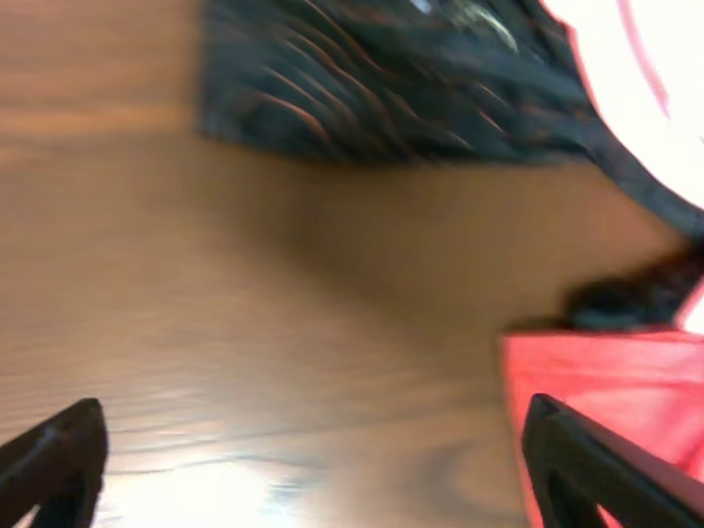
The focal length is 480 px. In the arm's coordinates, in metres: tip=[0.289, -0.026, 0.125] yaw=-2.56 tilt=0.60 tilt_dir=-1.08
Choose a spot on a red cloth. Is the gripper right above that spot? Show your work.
Red cloth: at (678, 389)
Spot straight below the gripper: (293, 381)
Error right in the picture ≈ 0.191 m
Error up in the picture ≈ -0.003 m
Picture right, in the arm's axes = (cos(yaw), sin(yaw)) = (cos(-2.56), sin(-2.56)) = (-0.836, -0.549)
Picture up, in the arm's axes = (-sin(yaw), cos(yaw)) = (0.549, -0.836)
Move = error right * picture right + error up * picture up = 0.191 * (-0.836, -0.549) + (-0.003) * (0.549, -0.836) = (-0.161, -0.102) m
Target = tip + move = (0.289, -0.026) + (-0.161, -0.102) = (0.128, -0.128) m
Length of the move = sqrt((-0.161)^2 + (-0.102)^2) = 0.191 m
Lined up (within 0.02 m)? 0.191 >= 0.02, so no
